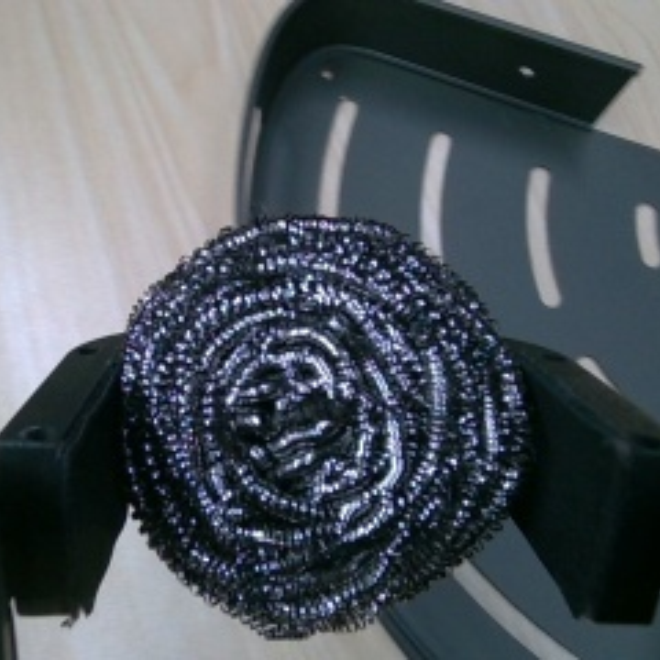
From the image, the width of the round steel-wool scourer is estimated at 0.05 meters.
